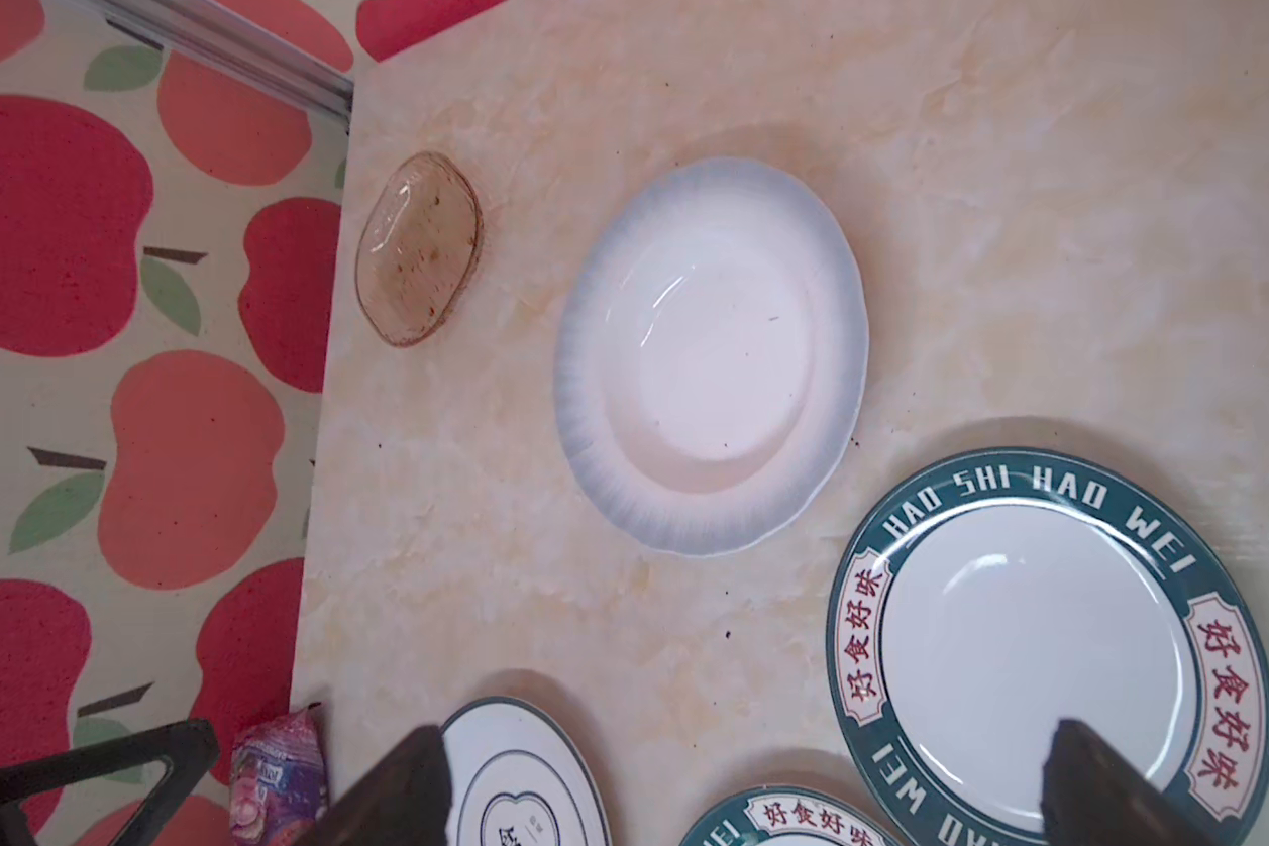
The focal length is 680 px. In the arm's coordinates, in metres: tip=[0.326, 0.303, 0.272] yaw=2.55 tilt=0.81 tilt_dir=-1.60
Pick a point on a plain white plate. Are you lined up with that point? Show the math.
Plain white plate: pixel (712, 350)
Spot straight below the gripper: (1015, 605)
Gap right in the image ≈ -0.168 m
Gap up in the image ≈ 0.135 m
Image right, in the arm's axes = (cos(yaw), sin(yaw)) = (cos(2.55), sin(2.55)) = (-0.830, 0.558)
Image up, in the arm's axes = (-sin(yaw), cos(yaw)) = (-0.558, -0.830)
Move = gap right · image right + gap up · image up = -0.168 · (-0.830, 0.558) + 0.135 · (-0.558, -0.830) = (0.064, -0.206) m
Goal = tip + move = (0.326, 0.303) + (0.064, -0.206) = (0.390, 0.097) m
Distance to move = √(0.064² + (-0.206)²) = 0.216 m
Lined up (within 0.02 m)? 0.216 ≥ 0.02, so no
